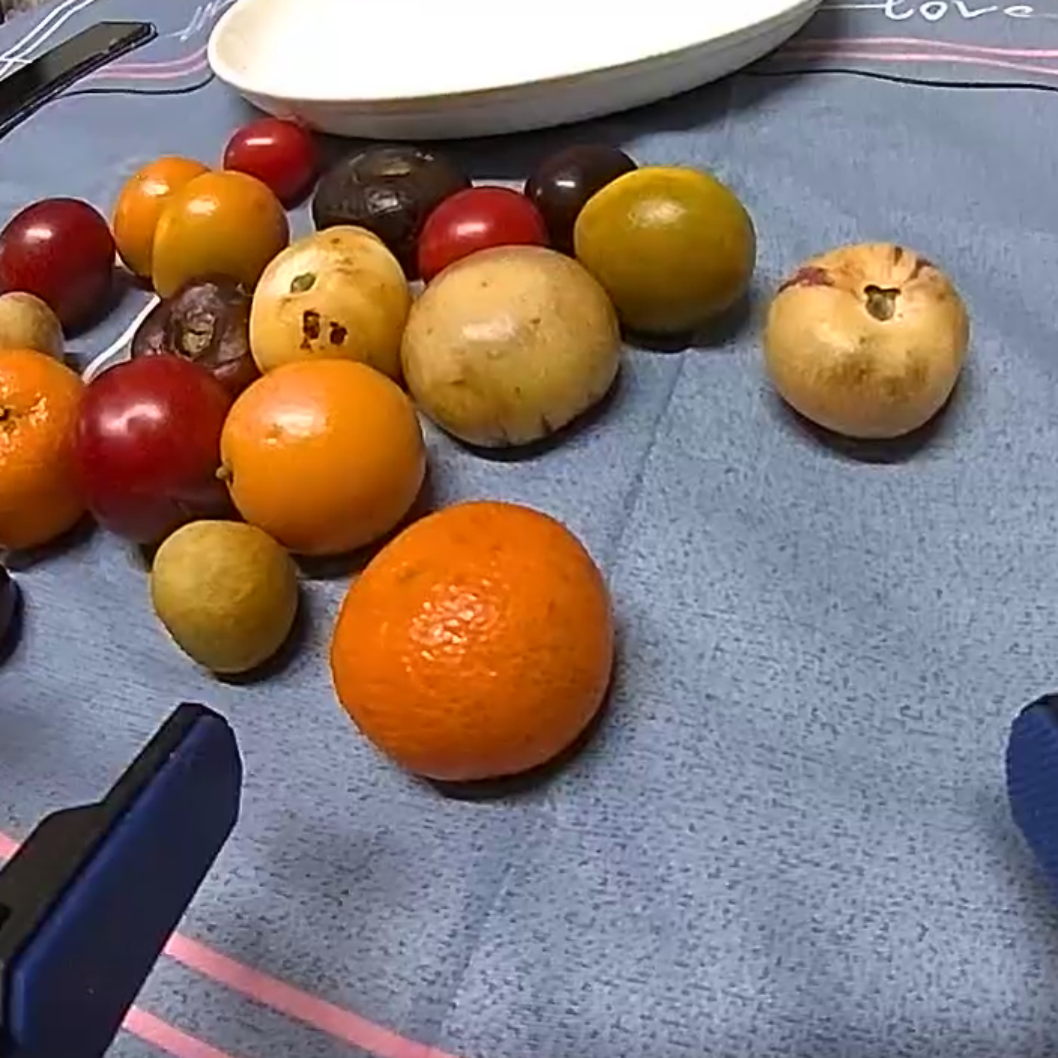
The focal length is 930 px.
1. Moving the black phone so it sits at the small orange at (475,633): farther from the camera, or closer to the camera?
closer
2. The small orange at (475,633) is fixed in place; which horizontal direction should the black phone be shifted to reach it?
right
3. In the photo, compared with the tan fruit at (867,328), is the small orange at (475,633) down or up?
down
4. Does the small orange at (475,633) measure under 100 millimeters across? Yes or no?
yes
5. Which way across the photo must the tan fruit at (867,328) be dragged so that it reaches the black phone? Answer right or left.
left
